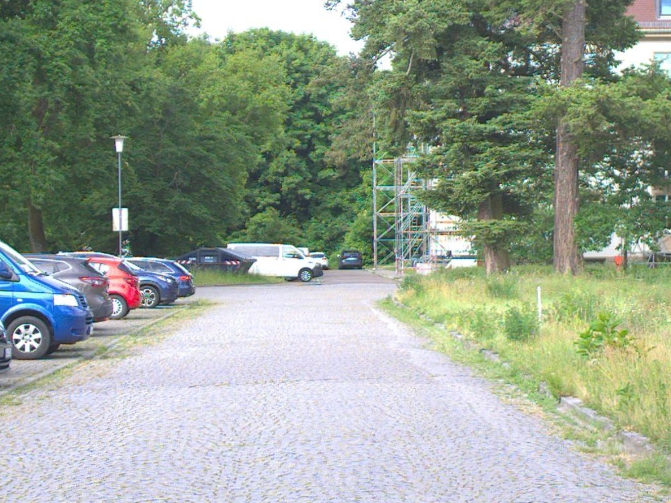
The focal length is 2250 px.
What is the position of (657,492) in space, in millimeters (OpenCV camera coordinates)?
(2097, 1560, 14627)

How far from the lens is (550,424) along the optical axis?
65.3 feet

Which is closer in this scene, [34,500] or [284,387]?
[34,500]

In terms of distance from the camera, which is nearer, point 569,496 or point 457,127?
point 569,496

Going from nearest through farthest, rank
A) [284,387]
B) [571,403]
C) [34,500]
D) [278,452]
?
1. [34,500]
2. [278,452]
3. [571,403]
4. [284,387]

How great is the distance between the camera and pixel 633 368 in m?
23.4

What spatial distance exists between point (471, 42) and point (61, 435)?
57772 mm

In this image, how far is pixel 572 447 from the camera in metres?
17.7

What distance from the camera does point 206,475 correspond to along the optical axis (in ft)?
49.5

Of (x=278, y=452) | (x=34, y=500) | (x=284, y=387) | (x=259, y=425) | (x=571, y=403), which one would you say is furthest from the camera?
(x=284, y=387)

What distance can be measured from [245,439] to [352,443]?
89 cm

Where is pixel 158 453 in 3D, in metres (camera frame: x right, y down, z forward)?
(-1.31, 1.49, 16.67)

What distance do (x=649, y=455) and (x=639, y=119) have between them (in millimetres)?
53939

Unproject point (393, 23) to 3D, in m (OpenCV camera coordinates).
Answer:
(1.97, -7.71, 76.76)

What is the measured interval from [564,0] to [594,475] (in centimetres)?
5717

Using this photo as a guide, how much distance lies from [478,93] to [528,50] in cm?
229

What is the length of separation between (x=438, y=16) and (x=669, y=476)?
5778 cm

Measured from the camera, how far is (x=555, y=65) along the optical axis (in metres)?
80.1

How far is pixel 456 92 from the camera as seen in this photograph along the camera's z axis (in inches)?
3009

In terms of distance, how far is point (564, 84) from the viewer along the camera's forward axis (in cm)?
7037

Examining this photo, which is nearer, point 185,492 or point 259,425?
point 185,492

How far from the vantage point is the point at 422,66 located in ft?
261

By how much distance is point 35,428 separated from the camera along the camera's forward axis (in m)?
19.9
